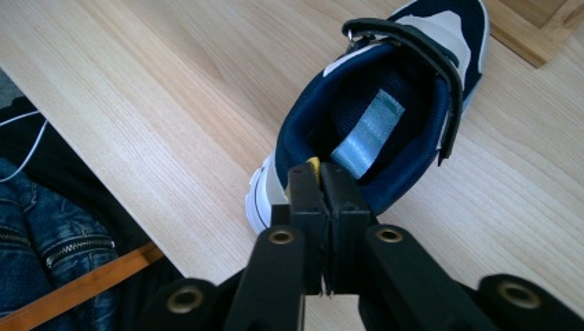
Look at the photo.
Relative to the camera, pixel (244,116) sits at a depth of 23 centimetres.
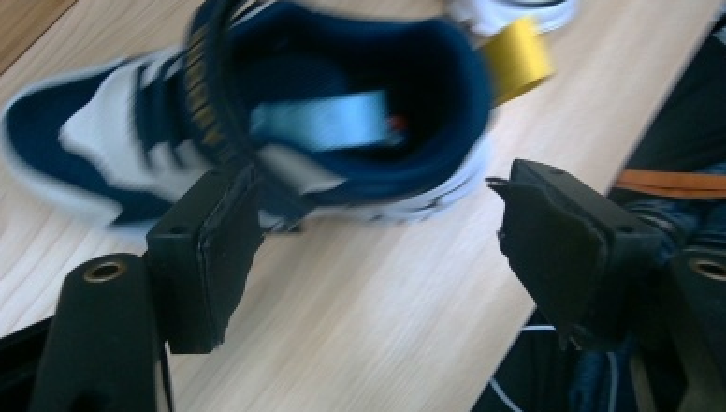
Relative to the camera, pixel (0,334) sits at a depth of 19 centimetres.
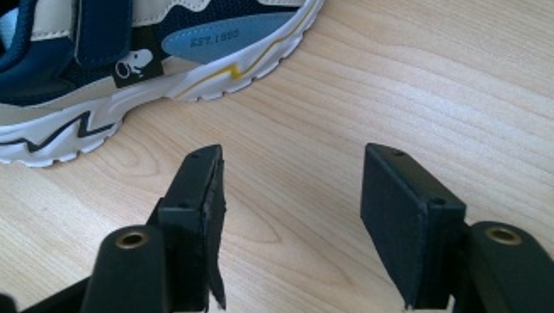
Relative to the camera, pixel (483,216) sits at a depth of 18 centimetres.
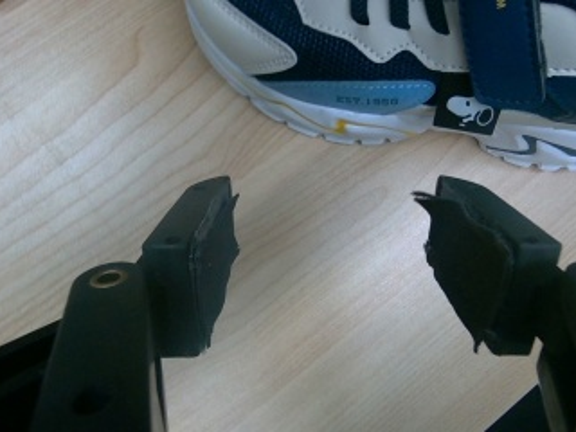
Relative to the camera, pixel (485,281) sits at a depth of 8 centimetres.
